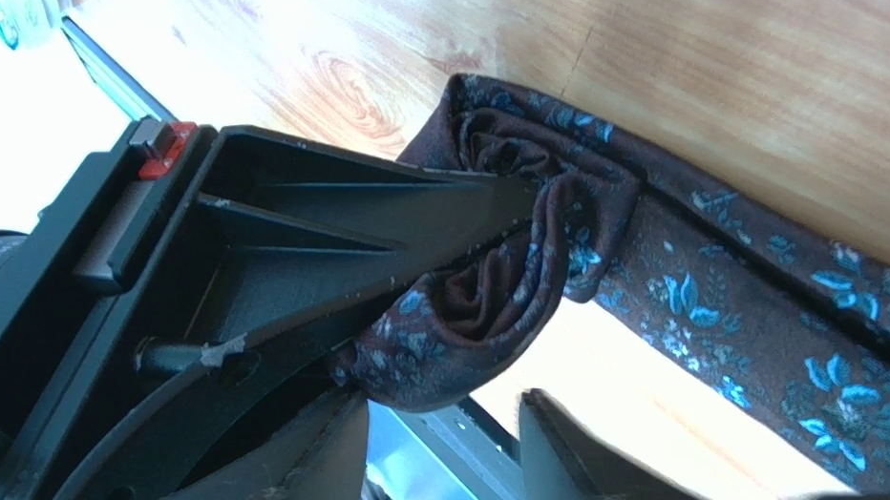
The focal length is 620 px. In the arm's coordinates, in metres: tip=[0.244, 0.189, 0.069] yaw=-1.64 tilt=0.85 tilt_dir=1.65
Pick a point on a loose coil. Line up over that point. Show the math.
Loose coil: at (506, 275)
Where the gripper would land: (566, 291)
Gap right in the picture ≈ -0.002 m
Gap up in the picture ≈ 0.028 m
Picture right, in the arm's axes = (cos(yaw), sin(yaw)) = (cos(-1.64), sin(-1.64)) = (-0.069, -0.998)
Picture up, in the arm's axes = (-sin(yaw), cos(yaw)) = (0.998, -0.069)
Move = gap right * picture right + gap up * picture up = -0.002 * (-0.069, -0.998) + 0.028 * (0.998, -0.069) = (0.028, 0.000) m
Goal = tip + move = (0.244, 0.189) + (0.028, 0.000) = (0.272, 0.189) m
Length of the move = sqrt(0.028^2 + 0.000^2) = 0.028 m
Already lined up (within 0.02 m)? 0.028 >= 0.02, so no
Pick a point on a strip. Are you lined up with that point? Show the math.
Strip: at (772, 318)
Where the gripper would land: (566, 291)
Gap right in the picture ≈ 0.044 m
Gap up in the picture ≈ 0.031 m, after correcting for the viewing angle (in raw pixels, the point is below the landing spot)
Picture right, in the arm's axes = (cos(yaw), sin(yaw)) = (cos(-1.64), sin(-1.64)) = (-0.069, -0.998)
Picture up, in the arm's axes = (-sin(yaw), cos(yaw)) = (0.998, -0.069)
Move = gap right * picture right + gap up * picture up = 0.044 * (-0.069, -0.998) + 0.031 * (0.998, -0.069) = (0.028, -0.046) m
Goal = tip + move = (0.244, 0.189) + (0.028, -0.046) = (0.272, 0.143) m
Length of the move = sqrt(0.028^2 + (-0.046)^2) = 0.054 m
Lined up (within 0.02 m)? 0.054 >= 0.02, so no
